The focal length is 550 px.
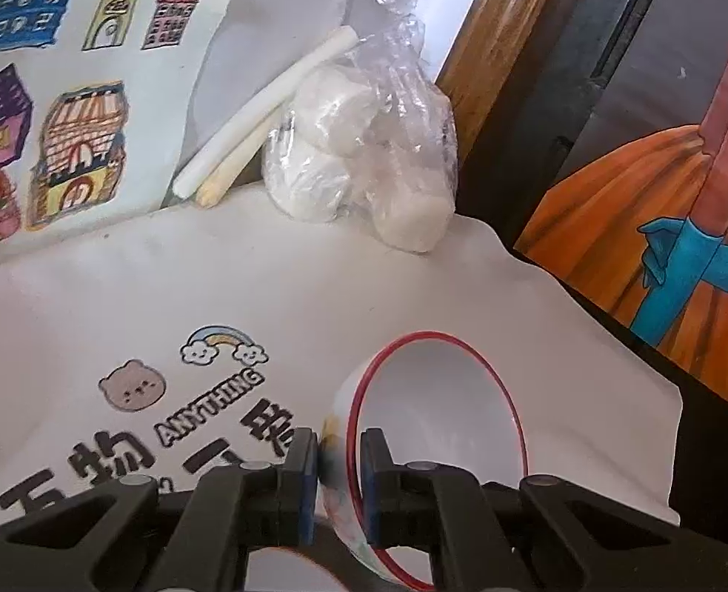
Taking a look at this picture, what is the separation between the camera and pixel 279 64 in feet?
1.571

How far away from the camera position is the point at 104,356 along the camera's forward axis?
0.996ft

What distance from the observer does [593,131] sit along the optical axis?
2.597 ft

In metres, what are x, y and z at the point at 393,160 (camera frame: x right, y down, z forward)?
(0.028, -0.124, 0.499)

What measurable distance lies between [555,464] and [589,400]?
12.0cm

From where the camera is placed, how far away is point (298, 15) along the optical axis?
455 mm

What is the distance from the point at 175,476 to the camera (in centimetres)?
26.5

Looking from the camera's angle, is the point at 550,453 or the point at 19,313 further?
the point at 550,453

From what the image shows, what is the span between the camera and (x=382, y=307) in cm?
46.9

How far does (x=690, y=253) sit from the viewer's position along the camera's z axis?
78.7 centimetres

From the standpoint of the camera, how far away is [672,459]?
0.469 m

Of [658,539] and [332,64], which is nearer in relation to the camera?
[658,539]

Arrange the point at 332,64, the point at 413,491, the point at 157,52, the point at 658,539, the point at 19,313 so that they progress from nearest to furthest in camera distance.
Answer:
the point at 658,539, the point at 413,491, the point at 19,313, the point at 157,52, the point at 332,64

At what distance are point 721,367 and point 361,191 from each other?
731 millimetres

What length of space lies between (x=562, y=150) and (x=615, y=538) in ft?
2.757

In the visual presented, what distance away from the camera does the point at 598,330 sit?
2.009 ft

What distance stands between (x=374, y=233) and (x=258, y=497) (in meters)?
0.473

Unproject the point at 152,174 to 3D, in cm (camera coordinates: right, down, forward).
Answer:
(-16.8, -9.8, 41.5)

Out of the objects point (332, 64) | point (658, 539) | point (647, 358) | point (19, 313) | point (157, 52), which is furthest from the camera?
point (647, 358)

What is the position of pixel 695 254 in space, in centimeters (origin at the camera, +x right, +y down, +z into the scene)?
(54.0, -7.0, 78.4)

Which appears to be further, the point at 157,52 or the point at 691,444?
the point at 691,444

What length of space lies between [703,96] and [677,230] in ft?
0.718

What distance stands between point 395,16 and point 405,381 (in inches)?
16.20
